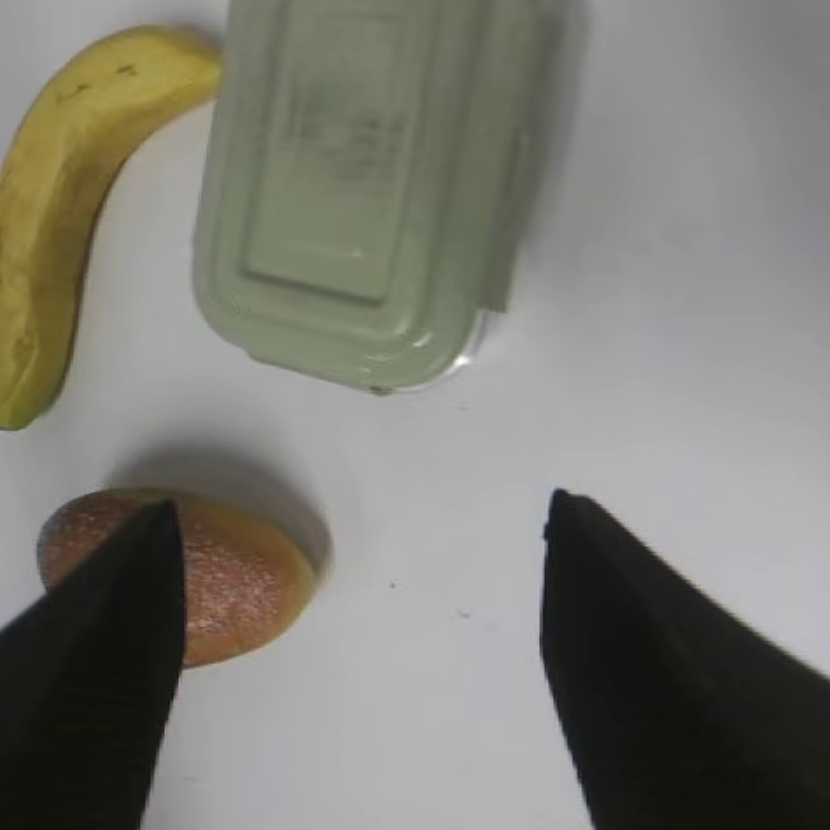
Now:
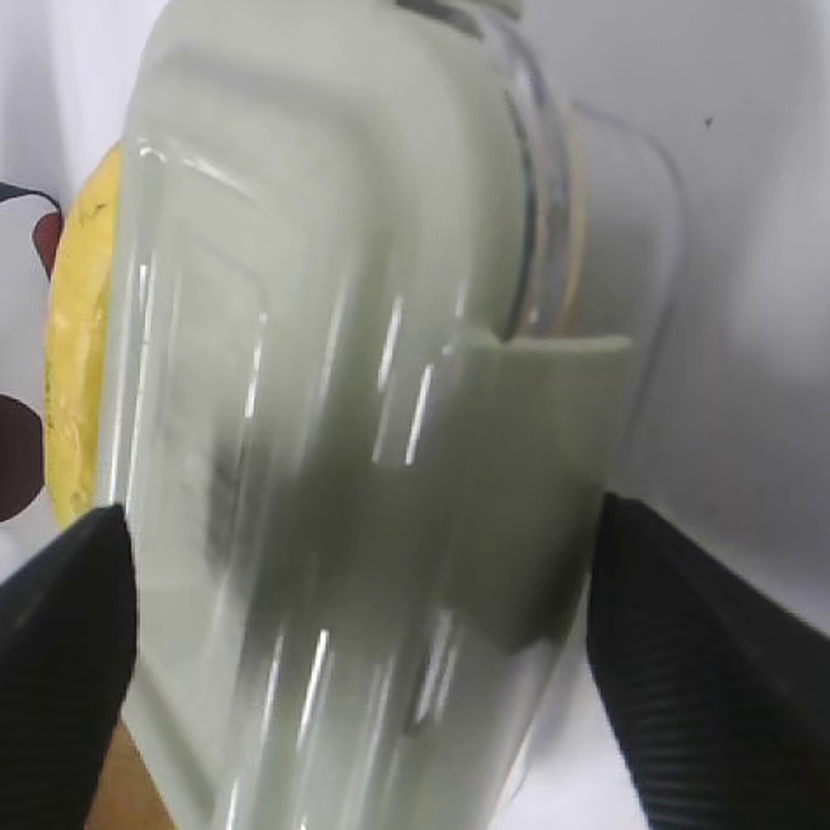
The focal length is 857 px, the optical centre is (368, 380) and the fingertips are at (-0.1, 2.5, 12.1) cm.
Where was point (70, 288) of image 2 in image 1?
[32, 156]
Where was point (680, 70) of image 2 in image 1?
out of view
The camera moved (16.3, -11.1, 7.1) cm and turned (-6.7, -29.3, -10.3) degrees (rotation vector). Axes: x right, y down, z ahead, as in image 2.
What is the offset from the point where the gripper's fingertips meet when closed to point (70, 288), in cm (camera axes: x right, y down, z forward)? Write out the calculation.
Match in image 1: (32, 156)
Lens distortion: small
Corrected for the turn = (32, 156) rotated by (6.7, 29.3, 10.3) degrees = (535, 41)
Shift in x = 535 - 70 = 465 px
Pixels from centre = 535 - 368 = 167 px
Depth = (focal length * move right - pixels from centre * move ahead) / shift = (857 * 16.3 - 167 * 7.1) / 465 = (13969.1 - 1185.7) / 465 = 12783.4 / 465 = 27.5 cm
Right of the camera = (x - centre x) * depth / focal length = (70 - 368) * 27.5 / 857 = -9.6 cm
Down from the camera = (y - centre y) * depth / focal length = (288 - 380) * 27.5 / 857 = -3.0 cm
From the fingertips = (right, down, depth) - fingertips = (-9.6, -3.0, 27.5) - (-0.1, 2.5, 12.1) = (-9.5, -5.5, 15.4) cm
Would the fingertips close on that exact spot? no
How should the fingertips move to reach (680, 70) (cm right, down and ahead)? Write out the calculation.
Match in image 1: out of view, so can't triangulate
Depth: about 12.9 cm
Right of the camera = (x - centre x) * depth / focal length = (680 - 368) * 12.9 / 857 = 4.7 cm
Down from the camera = (y - centre y) * depth / focal length = (70 - 380) * 12.9 / 857 = -4.7 cm
From the fingertips = (right, down, depth) - fingertips = (4.7, -4.7, 12.9) - (-0.1, 2.5, 12.1) = (4.8, -7.2, 0.8) cm
Would the fingertips close on that exact spot? no
